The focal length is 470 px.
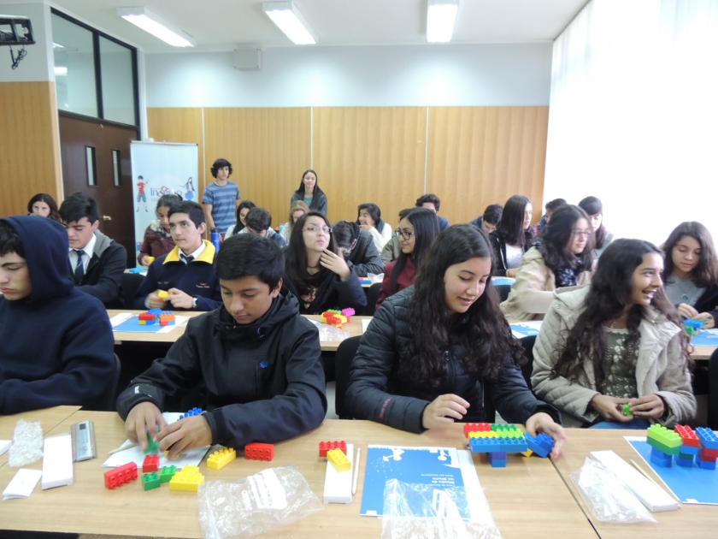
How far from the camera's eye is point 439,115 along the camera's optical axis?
750 cm

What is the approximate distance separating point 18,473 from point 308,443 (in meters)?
0.76

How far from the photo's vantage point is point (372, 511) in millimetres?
1113

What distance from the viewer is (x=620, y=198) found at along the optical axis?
4.60 meters

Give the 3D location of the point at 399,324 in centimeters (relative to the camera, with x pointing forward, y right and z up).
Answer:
(173, 15, -20)

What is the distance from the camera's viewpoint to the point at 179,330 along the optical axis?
265 cm

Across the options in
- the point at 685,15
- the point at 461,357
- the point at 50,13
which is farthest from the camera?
the point at 50,13

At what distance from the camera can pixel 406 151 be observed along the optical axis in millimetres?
7688

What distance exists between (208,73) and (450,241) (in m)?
7.43

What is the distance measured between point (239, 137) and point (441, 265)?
6.98 meters

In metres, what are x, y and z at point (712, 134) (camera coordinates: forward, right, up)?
(3.23, 2.42, 0.92)

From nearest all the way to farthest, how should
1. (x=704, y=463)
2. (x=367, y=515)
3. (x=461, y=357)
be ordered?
(x=367, y=515)
(x=704, y=463)
(x=461, y=357)

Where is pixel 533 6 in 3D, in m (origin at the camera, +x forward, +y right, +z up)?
(5.75, 2.13, 3.20)

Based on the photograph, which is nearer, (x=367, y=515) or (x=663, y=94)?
(x=367, y=515)

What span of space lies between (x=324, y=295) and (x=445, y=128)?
5215mm

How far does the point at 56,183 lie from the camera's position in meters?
6.19

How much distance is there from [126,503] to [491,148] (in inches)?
290

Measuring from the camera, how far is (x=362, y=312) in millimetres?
3328

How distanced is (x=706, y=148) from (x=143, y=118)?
792 cm

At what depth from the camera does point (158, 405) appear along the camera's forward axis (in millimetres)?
1505

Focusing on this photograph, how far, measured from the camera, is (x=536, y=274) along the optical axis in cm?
298

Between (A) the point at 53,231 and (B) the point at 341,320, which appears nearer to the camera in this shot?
(A) the point at 53,231

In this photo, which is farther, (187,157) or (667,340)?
(187,157)
